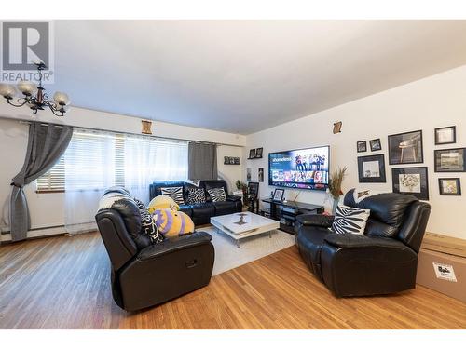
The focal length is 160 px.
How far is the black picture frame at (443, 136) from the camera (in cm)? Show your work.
Edges: (434, 135), (456, 135)
True size ≈ 25.4 cm
Size in the image = 456 − 434 = 22 px
Depth = focal length × true size / size in the image = 160 × 25.4 / 22 = 184.7 cm
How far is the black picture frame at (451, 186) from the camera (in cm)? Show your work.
Edges: (438, 186), (461, 186)
True size ≈ 26.2 cm
Size in the image = 461 − 438 = 23 px
Depth = focal length × true size / size in the image = 160 × 26.2 / 23 = 182.3 cm
